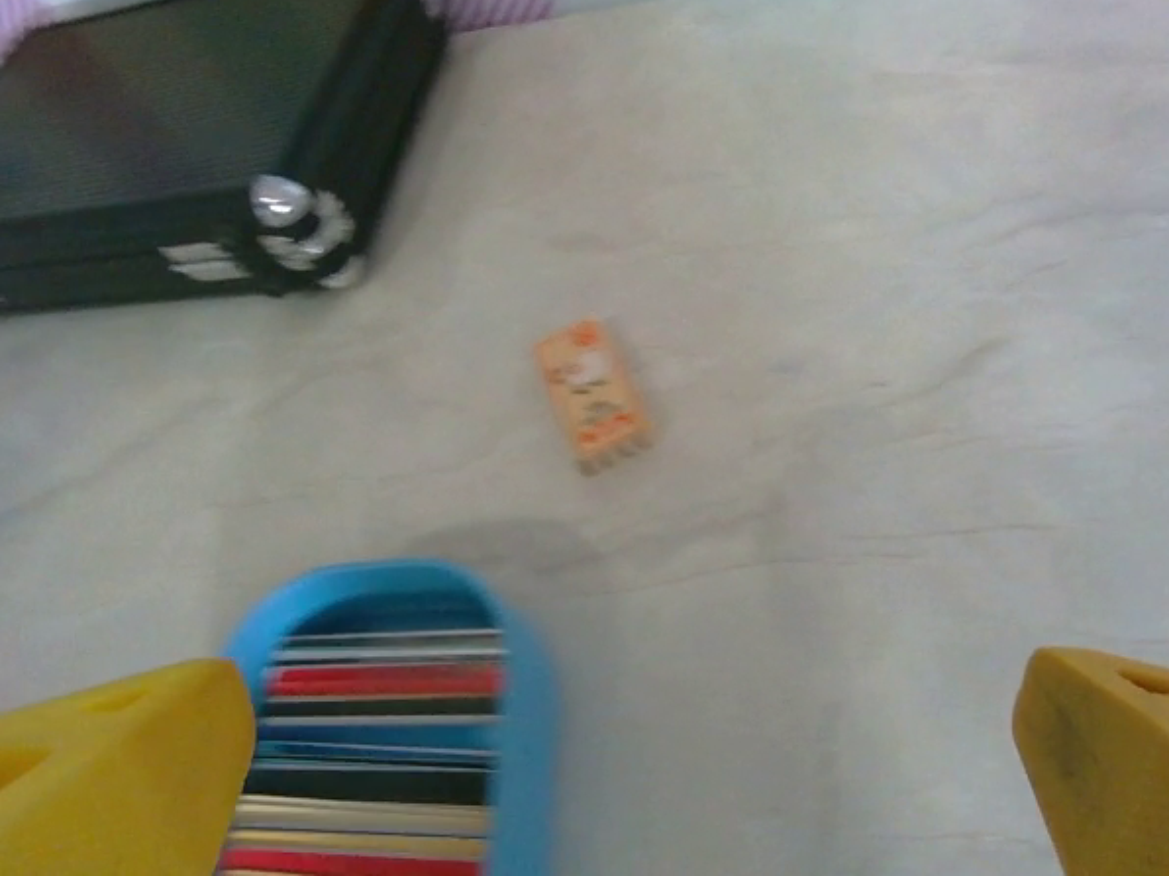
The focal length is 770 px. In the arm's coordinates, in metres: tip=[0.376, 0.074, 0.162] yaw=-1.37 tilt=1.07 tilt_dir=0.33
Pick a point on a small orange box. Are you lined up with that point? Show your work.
Small orange box: pixel (599, 406)
Where the gripper would land if lowered straight down: (753, 828)
Gap right in the picture ≈ -0.042 m
Gap up in the picture ≈ 0.136 m
Picture right, in the arm's axes = (cos(yaw), sin(yaw)) = (cos(-1.37), sin(-1.37)) = (0.199, -0.980)
Picture up, in the arm's axes = (-sin(yaw), cos(yaw)) = (0.980, 0.199)
Move = gap right × picture right + gap up × picture up = -0.042 × (0.199, -0.980) + 0.136 × (0.980, 0.199) = (0.125, 0.068) m
New position = tip + move = (0.376, 0.074) + (0.125, 0.068) = (0.501, 0.142) m
Length of the move = √(0.125² + 0.068²) = 0.142 m
Lined up (within 0.02 m)? 0.142 ≥ 0.02, so no
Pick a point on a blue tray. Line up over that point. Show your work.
Blue tray: pixel (399, 592)
Where the gripper would land if lowered straight down: (753, 828)
Gap right in the picture ≈ -0.103 m
Gap up in the picture ≈ 0.066 m
Picture right, in the arm's axes = (cos(yaw), sin(yaw)) = (cos(-1.37), sin(-1.37)) = (0.199, -0.980)
Picture up, in the arm's axes = (-sin(yaw), cos(yaw)) = (0.980, 0.199)
Move = gap right × picture right + gap up × picture up = -0.103 × (0.199, -0.980) + 0.066 × (0.980, 0.199) = (0.044, 0.114) m
New position = tip + move = (0.376, 0.074) + (0.044, 0.114) = (0.420, 0.188) m
Length of the move = √(0.044² + 0.114²) = 0.122 m
Lined up to begin with (within 0.02 m)? 0.122 ≥ 0.02, so no
